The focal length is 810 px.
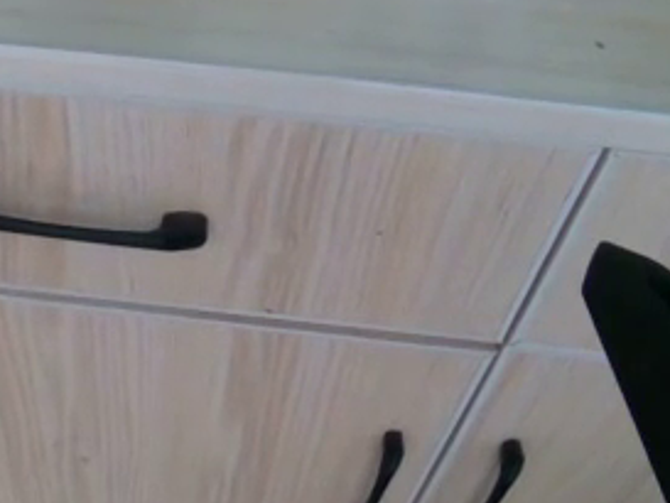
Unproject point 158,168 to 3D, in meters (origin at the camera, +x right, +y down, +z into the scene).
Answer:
(-0.075, -0.035, 0.349)

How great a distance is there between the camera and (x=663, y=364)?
0.12 m

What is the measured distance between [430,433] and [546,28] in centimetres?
23.6

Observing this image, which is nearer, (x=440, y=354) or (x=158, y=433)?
(x=440, y=354)

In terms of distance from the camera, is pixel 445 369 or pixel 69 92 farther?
pixel 445 369

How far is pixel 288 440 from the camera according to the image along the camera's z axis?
0.50m

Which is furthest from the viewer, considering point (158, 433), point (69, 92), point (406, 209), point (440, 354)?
point (158, 433)

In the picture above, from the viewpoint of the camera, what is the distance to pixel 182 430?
49.9cm

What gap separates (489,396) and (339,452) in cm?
10.4

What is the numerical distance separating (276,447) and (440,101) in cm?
26.5

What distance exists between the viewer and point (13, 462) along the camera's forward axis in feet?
1.76

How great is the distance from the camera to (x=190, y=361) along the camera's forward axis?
44.8 centimetres

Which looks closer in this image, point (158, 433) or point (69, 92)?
point (69, 92)

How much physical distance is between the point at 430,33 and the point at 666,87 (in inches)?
3.75

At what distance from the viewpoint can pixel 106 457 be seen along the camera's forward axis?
0.53m

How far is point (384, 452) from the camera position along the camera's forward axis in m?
0.50

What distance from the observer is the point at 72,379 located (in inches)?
18.28

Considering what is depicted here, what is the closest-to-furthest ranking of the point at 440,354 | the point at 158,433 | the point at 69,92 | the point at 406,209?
the point at 69,92 < the point at 406,209 < the point at 440,354 < the point at 158,433

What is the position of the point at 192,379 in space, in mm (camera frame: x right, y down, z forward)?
(-81, 73, 460)

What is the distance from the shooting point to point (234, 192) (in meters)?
0.36

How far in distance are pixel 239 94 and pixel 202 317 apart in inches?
5.52

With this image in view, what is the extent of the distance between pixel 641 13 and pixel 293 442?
295 mm

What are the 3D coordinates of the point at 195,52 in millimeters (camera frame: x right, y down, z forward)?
(-55, -77, 324)
